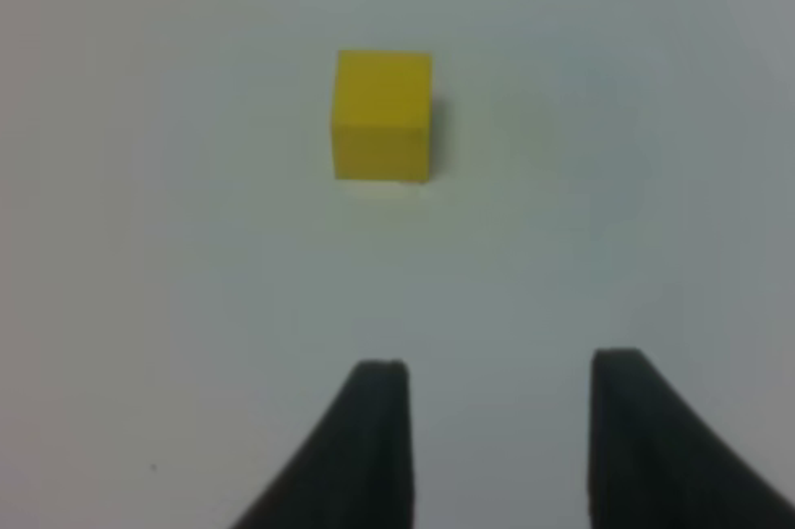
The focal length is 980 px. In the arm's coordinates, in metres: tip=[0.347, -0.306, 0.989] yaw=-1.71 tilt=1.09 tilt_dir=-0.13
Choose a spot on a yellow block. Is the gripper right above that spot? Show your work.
Yellow block: at (381, 114)
Spot straight below the gripper: below the image
Gap right in the image ≈ -0.026 m
Gap up in the image ≈ 0.210 m
Image right, in the arm's axes = (cos(yaw), sin(yaw)) = (cos(-1.71), sin(-1.71)) = (-0.139, -0.990)
Image up, in the arm's axes = (-sin(yaw), cos(yaw)) = (0.990, -0.139)
Move = gap right * image right + gap up * image up = -0.026 * (-0.139, -0.990) + 0.210 * (0.990, -0.139) = (0.212, -0.003) m
Goal = tip + move = (0.347, -0.306) + (0.212, -0.003) = (0.559, -0.309) m
Length of the move = sqrt(0.212^2 + (-0.003)^2) = 0.212 m
Lined up (within 0.02 m)? 0.212 >= 0.02, so no
